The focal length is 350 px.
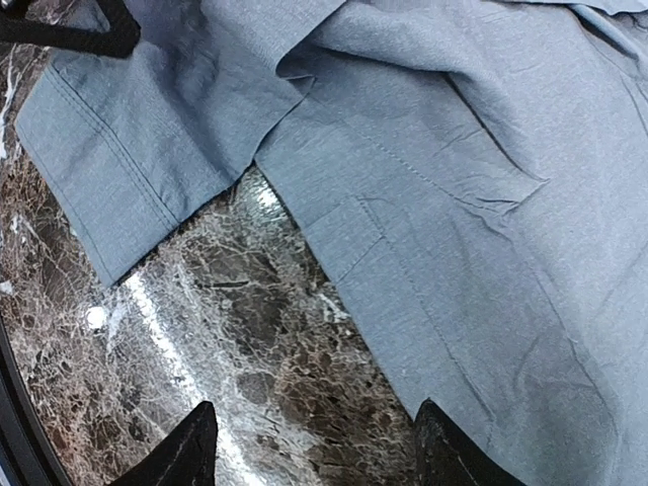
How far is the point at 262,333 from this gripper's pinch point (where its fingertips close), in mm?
65

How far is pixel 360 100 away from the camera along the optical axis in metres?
0.178

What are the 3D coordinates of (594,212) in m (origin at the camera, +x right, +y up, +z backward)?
(0.170, 0.019, -0.163)

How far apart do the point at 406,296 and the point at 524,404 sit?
0.082 m

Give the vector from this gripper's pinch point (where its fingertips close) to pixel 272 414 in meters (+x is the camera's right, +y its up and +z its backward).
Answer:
(-0.019, -0.025, -0.049)

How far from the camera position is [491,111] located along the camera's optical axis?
0.537 feet

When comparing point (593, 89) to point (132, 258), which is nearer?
point (132, 258)

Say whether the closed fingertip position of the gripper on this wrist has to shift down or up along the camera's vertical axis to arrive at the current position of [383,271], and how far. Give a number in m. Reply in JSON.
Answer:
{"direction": "up", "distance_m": 0.040}

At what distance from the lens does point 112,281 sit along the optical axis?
15.7 centimetres

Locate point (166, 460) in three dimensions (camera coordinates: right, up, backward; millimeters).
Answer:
(-33, -47, -61)

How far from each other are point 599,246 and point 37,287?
33.0 centimetres

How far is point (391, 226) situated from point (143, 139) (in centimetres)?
12.7

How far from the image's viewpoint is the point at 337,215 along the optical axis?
0.516ft

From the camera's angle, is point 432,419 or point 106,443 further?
point 106,443

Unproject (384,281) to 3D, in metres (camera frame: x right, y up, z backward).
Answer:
(0.031, -0.017, -0.152)

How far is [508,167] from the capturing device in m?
0.168

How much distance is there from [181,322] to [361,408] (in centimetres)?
9.3

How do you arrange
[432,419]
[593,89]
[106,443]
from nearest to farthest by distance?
[432,419] → [106,443] → [593,89]

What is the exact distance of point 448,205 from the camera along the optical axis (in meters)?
0.160

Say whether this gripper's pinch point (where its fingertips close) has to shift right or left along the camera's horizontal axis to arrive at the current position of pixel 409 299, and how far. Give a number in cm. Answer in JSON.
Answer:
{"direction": "right", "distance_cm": 4.2}

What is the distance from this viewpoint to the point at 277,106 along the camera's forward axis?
177mm

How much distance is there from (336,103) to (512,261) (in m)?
0.123

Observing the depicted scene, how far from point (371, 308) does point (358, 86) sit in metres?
0.119

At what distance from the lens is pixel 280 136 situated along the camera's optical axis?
17.3 cm

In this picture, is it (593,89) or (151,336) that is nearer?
(151,336)

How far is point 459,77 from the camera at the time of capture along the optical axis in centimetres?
14.2

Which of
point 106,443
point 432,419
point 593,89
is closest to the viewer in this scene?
point 432,419
